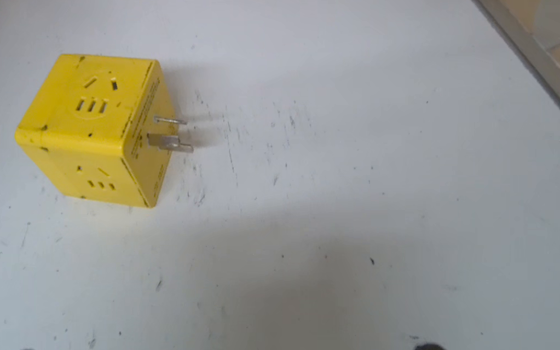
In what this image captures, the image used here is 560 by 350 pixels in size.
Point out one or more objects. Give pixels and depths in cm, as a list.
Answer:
- yellow socket cube (93, 131): 16.4 cm

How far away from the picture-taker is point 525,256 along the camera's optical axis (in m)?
0.21

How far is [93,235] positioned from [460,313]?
0.636 feet

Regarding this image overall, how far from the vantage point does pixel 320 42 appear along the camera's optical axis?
291 mm

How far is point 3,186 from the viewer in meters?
0.21

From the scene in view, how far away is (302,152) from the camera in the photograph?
9.30 inches

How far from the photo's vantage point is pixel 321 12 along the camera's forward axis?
1.021 feet

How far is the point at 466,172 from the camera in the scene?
0.777 ft

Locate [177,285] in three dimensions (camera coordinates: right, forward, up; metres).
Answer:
(-0.055, 0.189, -0.054)

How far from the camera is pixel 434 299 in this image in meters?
0.20

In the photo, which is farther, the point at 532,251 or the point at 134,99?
the point at 532,251

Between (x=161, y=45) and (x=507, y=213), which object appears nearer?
(x=507, y=213)

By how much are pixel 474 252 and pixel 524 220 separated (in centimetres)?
3.6

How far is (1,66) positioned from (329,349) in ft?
1.01

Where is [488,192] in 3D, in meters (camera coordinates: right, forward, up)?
(0.115, 0.231, -0.009)

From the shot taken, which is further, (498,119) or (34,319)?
(498,119)

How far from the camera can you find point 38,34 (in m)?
0.29

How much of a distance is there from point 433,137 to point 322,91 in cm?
7.5
